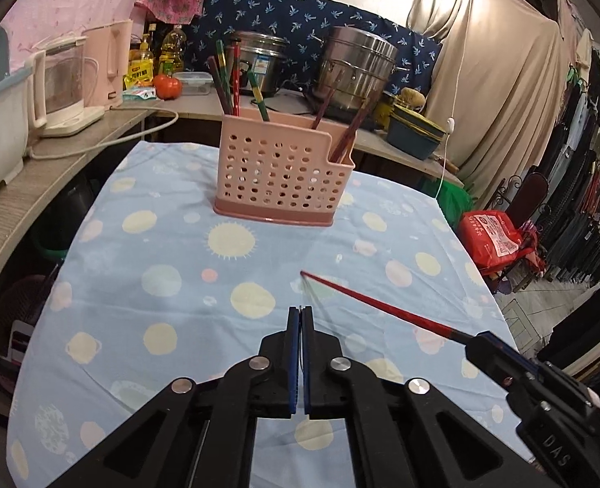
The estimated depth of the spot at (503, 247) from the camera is eighty-seven centimetres.
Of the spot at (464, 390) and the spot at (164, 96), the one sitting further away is the spot at (164, 96).
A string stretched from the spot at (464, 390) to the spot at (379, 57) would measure ninety-three centimetres.
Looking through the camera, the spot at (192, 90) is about sixty-eight centimetres away.
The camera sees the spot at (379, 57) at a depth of sixty-six centimetres.
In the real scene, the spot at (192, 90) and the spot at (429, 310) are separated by ninety centimetres, point to point.
